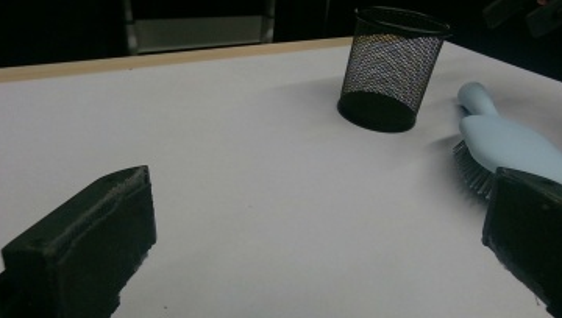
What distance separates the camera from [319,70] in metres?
0.446

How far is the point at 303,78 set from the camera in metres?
0.419

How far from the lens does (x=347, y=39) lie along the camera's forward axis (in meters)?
0.603

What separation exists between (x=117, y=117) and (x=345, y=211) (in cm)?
20.8

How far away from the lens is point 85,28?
1.155 metres

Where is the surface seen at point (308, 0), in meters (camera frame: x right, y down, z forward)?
(0.163, -0.943, 1.990)

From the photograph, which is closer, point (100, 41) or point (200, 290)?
point (200, 290)

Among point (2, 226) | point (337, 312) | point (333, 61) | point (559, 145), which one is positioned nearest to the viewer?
point (337, 312)

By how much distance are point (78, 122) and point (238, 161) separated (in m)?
0.140

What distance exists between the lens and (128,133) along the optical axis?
0.276 metres

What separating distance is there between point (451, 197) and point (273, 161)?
0.139 metres

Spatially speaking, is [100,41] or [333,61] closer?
[333,61]

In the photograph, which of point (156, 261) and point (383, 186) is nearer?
point (156, 261)

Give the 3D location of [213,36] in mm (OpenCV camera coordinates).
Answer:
(-348, -631, 1734)

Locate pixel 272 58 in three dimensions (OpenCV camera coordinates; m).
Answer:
(-0.012, -0.139, 0.466)

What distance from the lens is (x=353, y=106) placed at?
329mm

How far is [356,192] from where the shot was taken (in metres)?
0.246

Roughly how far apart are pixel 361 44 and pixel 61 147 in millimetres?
259

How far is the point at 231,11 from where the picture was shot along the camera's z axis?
5.771 feet

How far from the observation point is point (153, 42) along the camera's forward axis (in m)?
1.581

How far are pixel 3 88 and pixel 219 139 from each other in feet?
0.699

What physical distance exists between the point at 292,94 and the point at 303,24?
1.856 m

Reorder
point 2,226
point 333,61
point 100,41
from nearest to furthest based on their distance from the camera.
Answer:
1. point 2,226
2. point 333,61
3. point 100,41
